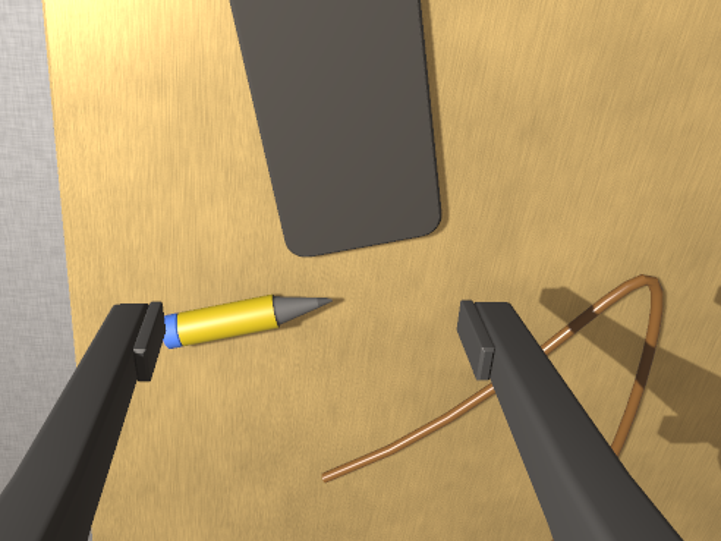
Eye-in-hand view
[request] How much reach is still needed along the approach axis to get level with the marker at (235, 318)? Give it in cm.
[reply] 15.0 centimetres
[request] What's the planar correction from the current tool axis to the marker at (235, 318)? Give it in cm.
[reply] 3.2 centimetres left, 11.6 centimetres down
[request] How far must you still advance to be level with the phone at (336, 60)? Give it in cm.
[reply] 16.2 centimetres
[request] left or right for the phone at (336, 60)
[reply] right
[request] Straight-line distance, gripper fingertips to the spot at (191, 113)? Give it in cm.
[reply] 17.5 centimetres
